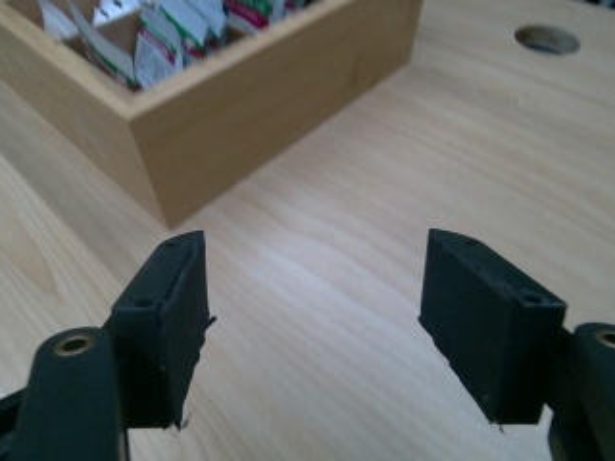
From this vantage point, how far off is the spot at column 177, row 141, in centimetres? 19.1 centimeters, roughly.
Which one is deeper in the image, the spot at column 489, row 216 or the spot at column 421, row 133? The spot at column 421, row 133 is further away.
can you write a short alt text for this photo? a robot gripper's view of a light wooden table with a wooden box of small packets in the corner.
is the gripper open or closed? it's open, with a wide gap between its two black fingers.
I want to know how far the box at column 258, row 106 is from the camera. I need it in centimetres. Around 22.0 centimeters.
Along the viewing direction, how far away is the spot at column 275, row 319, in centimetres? Maybe 19.3 centimeters.
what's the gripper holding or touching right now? nothing at all
